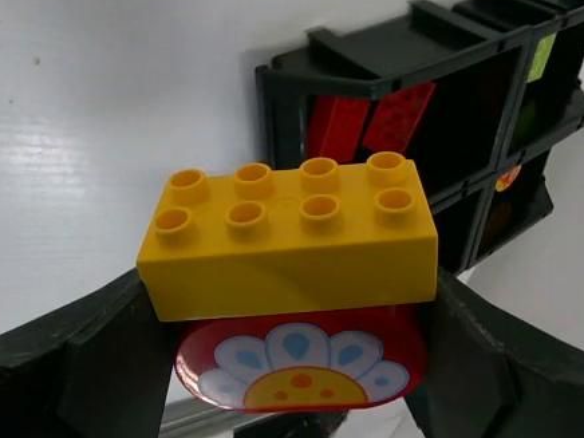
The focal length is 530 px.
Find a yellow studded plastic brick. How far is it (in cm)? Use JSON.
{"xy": [315, 236], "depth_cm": 11.4}
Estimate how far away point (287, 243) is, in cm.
11.2
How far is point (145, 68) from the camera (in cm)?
27.6
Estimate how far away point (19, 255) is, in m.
0.29
